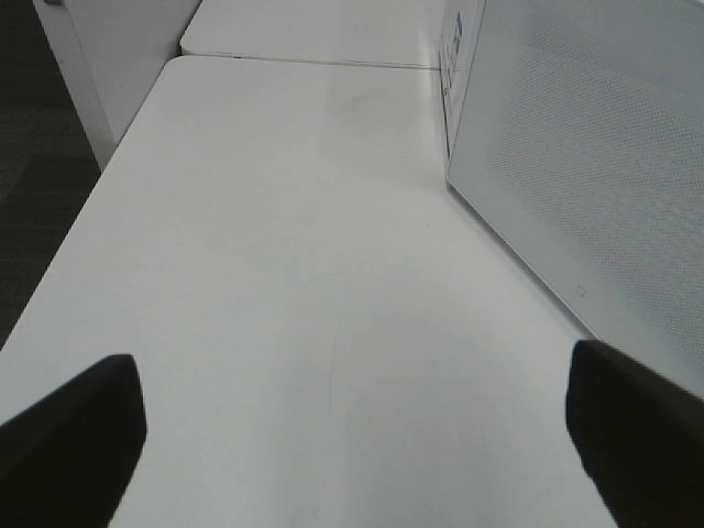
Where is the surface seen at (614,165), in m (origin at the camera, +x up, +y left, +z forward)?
(0.047, -0.167, 0.347)

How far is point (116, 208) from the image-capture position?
1.647 feet

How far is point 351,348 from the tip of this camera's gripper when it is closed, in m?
0.29

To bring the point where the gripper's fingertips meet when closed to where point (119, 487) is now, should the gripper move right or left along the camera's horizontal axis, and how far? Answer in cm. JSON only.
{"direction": "left", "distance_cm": 4.6}

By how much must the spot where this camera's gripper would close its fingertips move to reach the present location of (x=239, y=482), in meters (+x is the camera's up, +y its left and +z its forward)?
(-0.118, 0.069, 0.218)

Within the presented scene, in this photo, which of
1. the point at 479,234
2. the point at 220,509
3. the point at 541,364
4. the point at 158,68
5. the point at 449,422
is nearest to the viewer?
the point at 220,509

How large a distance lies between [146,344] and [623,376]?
36.8cm

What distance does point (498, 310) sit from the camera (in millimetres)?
430

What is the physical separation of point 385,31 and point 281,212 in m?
0.37

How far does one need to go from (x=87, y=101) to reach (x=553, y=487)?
1.686ft

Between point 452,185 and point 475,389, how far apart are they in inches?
8.28

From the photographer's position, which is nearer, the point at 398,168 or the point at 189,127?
the point at 398,168

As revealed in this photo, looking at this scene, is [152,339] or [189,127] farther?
[189,127]

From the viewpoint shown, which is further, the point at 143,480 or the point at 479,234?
the point at 479,234

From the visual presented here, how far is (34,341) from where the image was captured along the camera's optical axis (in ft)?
1.33

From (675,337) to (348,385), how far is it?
214 millimetres

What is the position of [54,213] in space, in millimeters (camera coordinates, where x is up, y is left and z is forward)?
(66, 746, 1382)

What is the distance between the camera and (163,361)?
0.40 m

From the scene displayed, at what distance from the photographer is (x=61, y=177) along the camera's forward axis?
147.4 cm

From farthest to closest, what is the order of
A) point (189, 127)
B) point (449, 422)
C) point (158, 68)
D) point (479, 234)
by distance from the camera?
point (158, 68)
point (189, 127)
point (479, 234)
point (449, 422)

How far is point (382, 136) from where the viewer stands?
1.904 ft

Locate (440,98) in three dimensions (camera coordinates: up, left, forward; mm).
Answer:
(164, -105, 632)

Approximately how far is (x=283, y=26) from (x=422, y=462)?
596mm

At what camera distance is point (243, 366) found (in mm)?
393

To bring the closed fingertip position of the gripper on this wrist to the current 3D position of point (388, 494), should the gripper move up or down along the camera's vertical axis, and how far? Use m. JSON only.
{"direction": "down", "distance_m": 0.124}

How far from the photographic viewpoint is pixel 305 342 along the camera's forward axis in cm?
40.7

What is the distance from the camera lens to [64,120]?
1644mm
